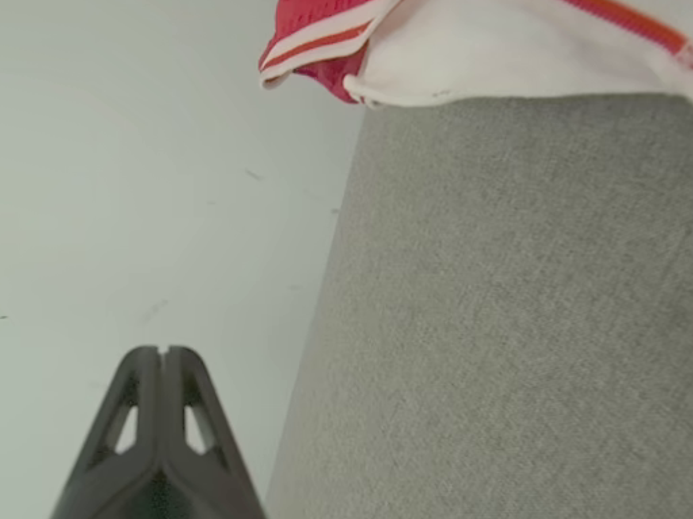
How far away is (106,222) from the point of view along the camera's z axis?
1.285 ft

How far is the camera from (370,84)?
0.19 meters

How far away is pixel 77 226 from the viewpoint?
387 millimetres

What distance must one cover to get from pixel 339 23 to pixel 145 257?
0.853ft

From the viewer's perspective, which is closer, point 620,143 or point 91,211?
point 620,143

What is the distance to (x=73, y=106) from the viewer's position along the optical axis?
36.9 centimetres

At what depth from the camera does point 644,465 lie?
0.19m

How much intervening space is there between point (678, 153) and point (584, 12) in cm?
7.0

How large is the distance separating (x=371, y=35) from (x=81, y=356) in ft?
1.02

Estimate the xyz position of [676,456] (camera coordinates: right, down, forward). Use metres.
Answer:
(0.076, 0.047, 0.180)

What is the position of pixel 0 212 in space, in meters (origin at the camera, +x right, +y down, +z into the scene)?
(-0.208, -0.029, 0.371)

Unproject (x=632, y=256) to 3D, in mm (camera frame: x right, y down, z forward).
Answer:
(73, -1, 200)

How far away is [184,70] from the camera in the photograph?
39.9cm

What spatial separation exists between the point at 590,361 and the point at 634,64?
9.8 centimetres

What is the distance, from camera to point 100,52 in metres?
0.37

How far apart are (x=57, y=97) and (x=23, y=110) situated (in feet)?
0.07

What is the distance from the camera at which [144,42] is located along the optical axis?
1.237ft

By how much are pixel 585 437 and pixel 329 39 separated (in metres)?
0.13

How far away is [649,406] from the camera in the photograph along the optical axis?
18.9 centimetres
